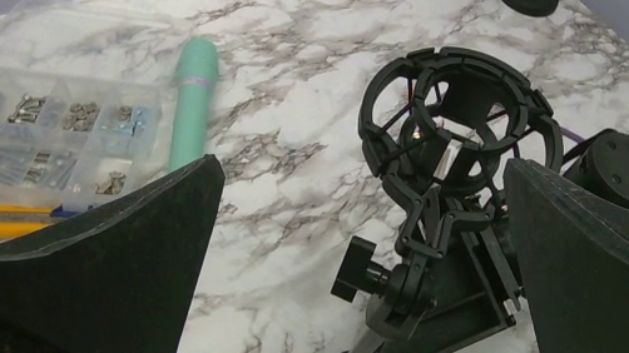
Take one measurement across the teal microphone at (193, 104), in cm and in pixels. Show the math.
Actual size ≈ 3.3 cm
Endpoints: (177, 103), (209, 106)
Size in pixels = √((209 − 177)² + (106 − 103)²) = 32 px
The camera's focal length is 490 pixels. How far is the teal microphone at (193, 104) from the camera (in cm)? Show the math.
Distance = focal length × actual size / size in pixels = 490 × 3.3 / 32 = 50.5 cm
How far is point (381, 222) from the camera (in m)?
0.52
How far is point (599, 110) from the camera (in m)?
0.70
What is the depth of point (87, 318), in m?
0.08
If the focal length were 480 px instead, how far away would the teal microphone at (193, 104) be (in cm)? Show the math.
Distance = focal length × actual size / size in pixels = 480 × 3.3 / 32 = 49.5 cm
